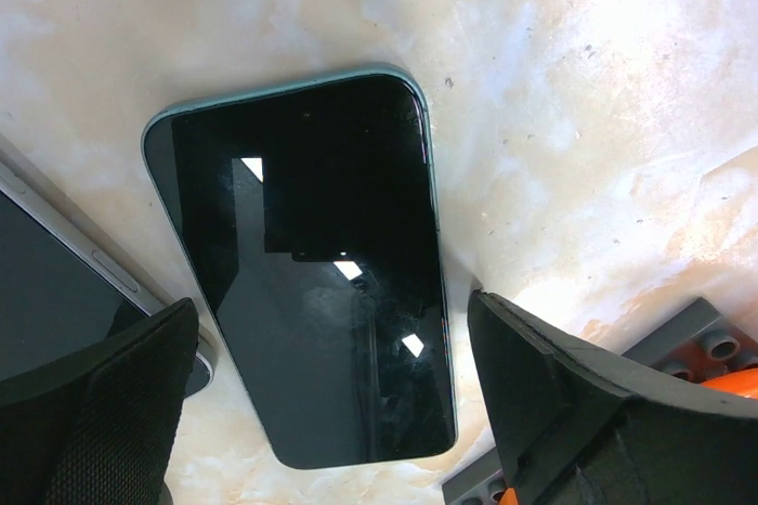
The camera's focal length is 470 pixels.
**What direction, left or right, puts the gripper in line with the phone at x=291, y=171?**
left

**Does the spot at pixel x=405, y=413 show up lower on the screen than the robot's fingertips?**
yes

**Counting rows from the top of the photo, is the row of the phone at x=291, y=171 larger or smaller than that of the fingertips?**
smaller

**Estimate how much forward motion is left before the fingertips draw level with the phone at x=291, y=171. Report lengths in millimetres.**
approx. 11 mm

